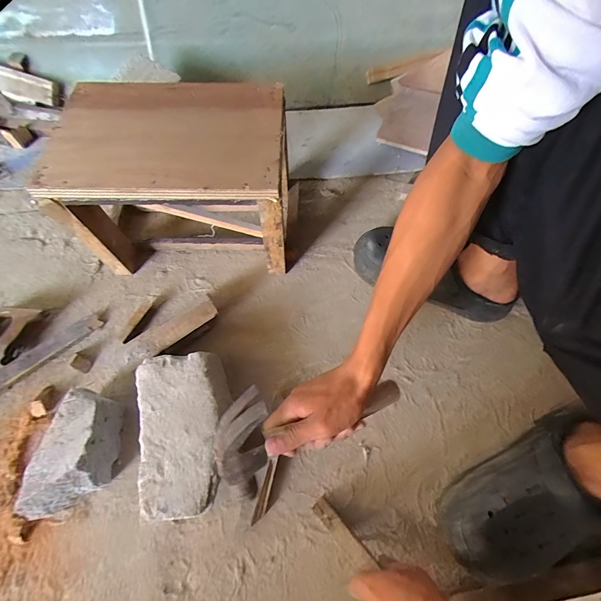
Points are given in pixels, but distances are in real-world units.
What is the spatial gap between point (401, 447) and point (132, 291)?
51.8 cm

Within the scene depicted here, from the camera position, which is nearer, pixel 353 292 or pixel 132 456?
pixel 132 456

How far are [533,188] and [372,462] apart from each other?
0.40m

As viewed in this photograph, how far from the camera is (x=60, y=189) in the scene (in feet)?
1.33

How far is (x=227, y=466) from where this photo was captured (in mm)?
304

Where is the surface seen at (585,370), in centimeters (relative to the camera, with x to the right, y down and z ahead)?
(30.0, 7.4, 34.1)

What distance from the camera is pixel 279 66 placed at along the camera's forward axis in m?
0.77

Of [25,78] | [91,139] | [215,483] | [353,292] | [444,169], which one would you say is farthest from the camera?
[25,78]

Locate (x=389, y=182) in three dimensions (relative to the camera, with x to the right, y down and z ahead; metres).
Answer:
(0.192, -0.256, 0.701)

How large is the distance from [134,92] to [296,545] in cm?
67.4

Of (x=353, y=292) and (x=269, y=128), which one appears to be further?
(x=353, y=292)

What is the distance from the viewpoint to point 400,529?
1.397ft

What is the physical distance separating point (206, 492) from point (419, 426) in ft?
1.01

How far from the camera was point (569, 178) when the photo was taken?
318 millimetres

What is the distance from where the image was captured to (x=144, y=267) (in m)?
0.61

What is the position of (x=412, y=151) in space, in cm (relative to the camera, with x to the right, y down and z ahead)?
(24.5, -32.5, 70.4)

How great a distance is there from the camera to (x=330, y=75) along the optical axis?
78.3cm

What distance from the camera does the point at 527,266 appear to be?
0.38m

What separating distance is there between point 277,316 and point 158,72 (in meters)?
0.52

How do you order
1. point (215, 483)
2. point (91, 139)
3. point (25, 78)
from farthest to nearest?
point (25, 78) → point (91, 139) → point (215, 483)

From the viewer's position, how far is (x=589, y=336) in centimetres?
33.2

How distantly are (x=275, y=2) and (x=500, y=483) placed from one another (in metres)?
0.98

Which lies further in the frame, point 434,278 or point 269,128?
point 269,128
